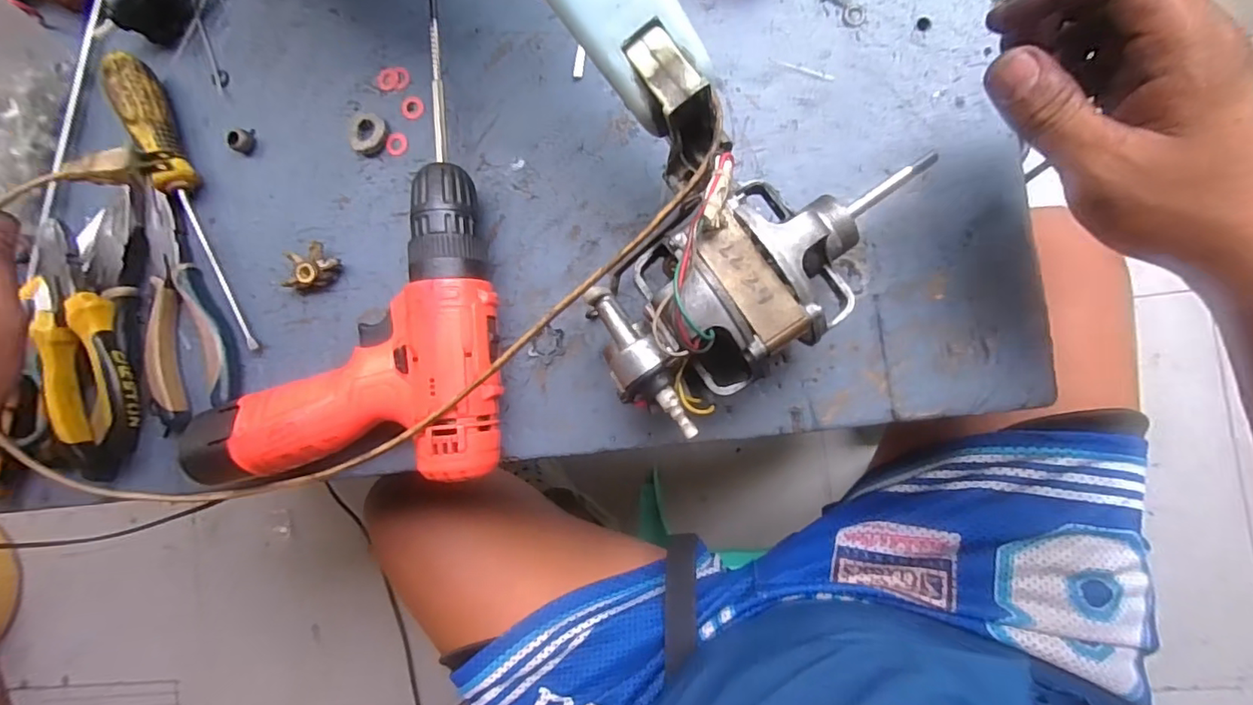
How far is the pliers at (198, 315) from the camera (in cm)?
37.8
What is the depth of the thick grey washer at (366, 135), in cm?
37.1
